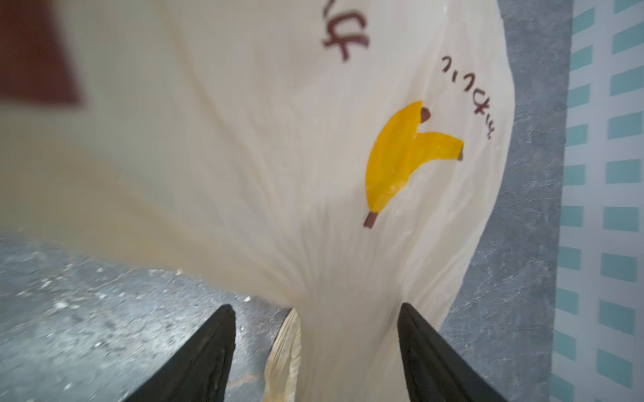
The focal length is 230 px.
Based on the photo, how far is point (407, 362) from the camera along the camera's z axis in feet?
0.283

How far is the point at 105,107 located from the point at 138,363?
16.2cm

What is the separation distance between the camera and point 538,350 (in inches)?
11.88

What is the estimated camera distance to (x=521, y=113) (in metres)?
0.296

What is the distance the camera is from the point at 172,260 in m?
0.160

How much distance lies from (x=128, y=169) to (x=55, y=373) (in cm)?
12.5

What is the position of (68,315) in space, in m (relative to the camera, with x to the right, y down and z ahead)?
(-0.156, 0.073, 0.141)

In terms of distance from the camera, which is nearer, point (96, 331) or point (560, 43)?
point (96, 331)

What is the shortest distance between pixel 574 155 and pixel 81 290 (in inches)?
23.94

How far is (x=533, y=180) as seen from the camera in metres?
0.303

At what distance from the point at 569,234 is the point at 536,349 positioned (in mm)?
174

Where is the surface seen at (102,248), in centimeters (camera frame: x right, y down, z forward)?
(-14.0, 3.5, 14.7)

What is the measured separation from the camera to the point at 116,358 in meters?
0.148

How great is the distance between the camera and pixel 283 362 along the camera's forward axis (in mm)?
182

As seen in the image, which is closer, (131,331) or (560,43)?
(131,331)

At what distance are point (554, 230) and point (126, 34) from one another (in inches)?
20.33

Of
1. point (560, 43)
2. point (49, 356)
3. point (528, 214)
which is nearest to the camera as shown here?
point (49, 356)

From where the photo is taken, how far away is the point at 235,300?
0.173 meters

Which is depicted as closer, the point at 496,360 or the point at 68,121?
the point at 68,121

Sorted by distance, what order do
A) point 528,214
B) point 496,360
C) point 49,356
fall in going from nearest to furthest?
1. point 49,356
2. point 496,360
3. point 528,214

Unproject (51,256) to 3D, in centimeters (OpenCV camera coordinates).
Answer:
(-16.4, 3.8, 13.9)

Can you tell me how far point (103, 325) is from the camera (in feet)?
0.480

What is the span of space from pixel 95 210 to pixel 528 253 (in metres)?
0.454
